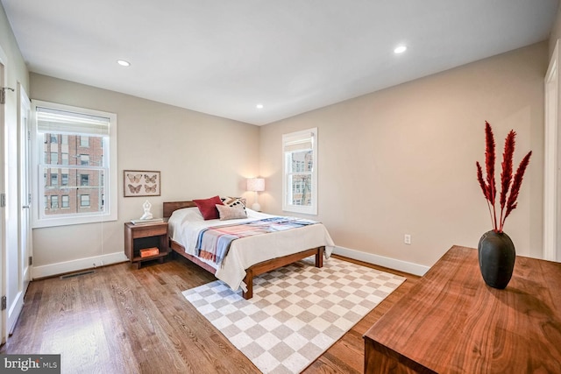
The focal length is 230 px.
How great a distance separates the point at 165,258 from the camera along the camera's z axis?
12.4 ft

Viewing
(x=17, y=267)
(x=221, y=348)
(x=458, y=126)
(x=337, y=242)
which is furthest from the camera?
(x=337, y=242)

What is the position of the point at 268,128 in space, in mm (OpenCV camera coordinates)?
(-271, -1344, 5312)

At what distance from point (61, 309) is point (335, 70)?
12.8 ft

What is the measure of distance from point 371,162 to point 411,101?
0.97 m

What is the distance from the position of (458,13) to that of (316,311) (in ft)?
9.47

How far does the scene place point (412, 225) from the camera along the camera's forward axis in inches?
124

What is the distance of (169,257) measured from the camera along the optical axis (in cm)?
387

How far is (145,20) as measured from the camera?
200cm

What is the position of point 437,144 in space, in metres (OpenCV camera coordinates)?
(1.99, -0.53, 2.93)

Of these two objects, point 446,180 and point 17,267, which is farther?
point 446,180

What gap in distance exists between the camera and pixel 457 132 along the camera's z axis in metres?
2.79

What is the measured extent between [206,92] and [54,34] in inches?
65.7

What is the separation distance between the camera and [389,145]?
336 cm

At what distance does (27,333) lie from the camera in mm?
1902

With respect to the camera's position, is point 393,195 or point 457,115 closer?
point 457,115

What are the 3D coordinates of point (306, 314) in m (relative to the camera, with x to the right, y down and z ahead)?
(0.25, 1.21, 2.21)

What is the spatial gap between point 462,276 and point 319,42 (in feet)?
7.40

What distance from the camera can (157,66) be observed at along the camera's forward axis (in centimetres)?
276

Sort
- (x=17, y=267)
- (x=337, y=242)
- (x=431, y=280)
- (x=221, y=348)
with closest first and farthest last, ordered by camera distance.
(x=431, y=280), (x=221, y=348), (x=17, y=267), (x=337, y=242)

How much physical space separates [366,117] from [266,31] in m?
2.11

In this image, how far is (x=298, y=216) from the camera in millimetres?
4730

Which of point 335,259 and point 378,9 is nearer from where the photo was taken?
point 378,9
